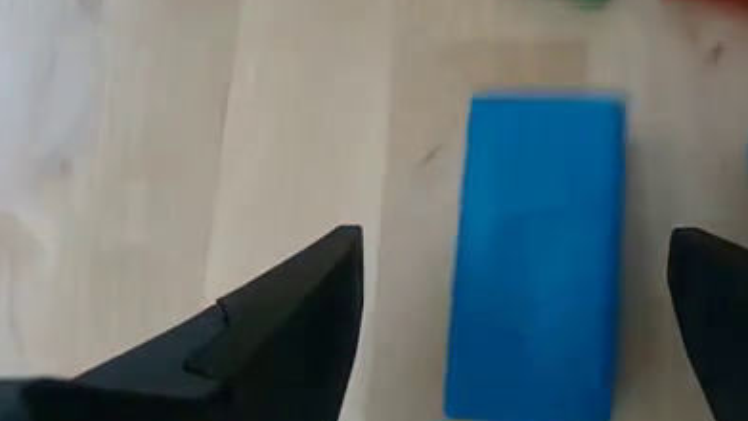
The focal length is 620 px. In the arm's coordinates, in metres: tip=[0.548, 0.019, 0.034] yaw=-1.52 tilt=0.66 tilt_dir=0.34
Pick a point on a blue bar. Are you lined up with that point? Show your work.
Blue bar: pixel (538, 261)
Going straight down, the gripper lands at: (523, 268)
Gap right in the picture ≈ 0.003 m
Gap up in the picture ≈ 0.002 m
Picture right, in the arm's axes = (cos(yaw), sin(yaw)) = (cos(-1.52), sin(-1.52)) = (0.051, -0.999)
Picture up, in the arm's axes = (-sin(yaw), cos(yaw)) = (0.999, 0.051)
Move = gap right * picture right + gap up * picture up = 0.003 * (0.051, -0.999) + 0.002 * (0.999, 0.051) = (0.002, -0.003) m
Target = tip + move = (0.548, 0.019) + (0.002, -0.003) = (0.550, 0.016) m
Length of the move = sqrt(0.002^2 + (-0.003)^2) = 0.004 m
Lined up (within 0.02 m)? 0.004 < 0.02, so yes
